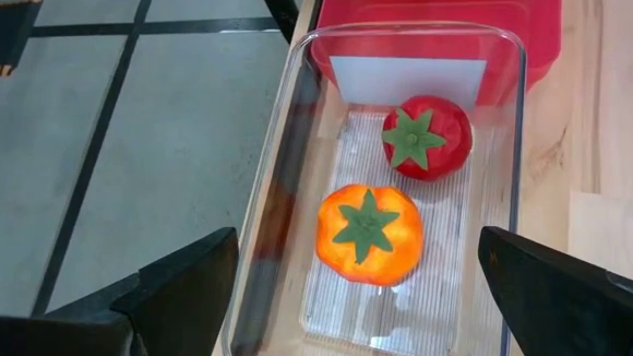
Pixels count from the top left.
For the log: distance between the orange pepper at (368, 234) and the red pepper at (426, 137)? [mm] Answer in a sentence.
The Euclidean distance from the orange pepper at (368, 234) to the red pepper at (426, 137) measures 80 millimeters.
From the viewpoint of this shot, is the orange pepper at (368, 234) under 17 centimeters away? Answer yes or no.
no
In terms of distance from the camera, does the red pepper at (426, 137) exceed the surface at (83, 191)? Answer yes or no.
no
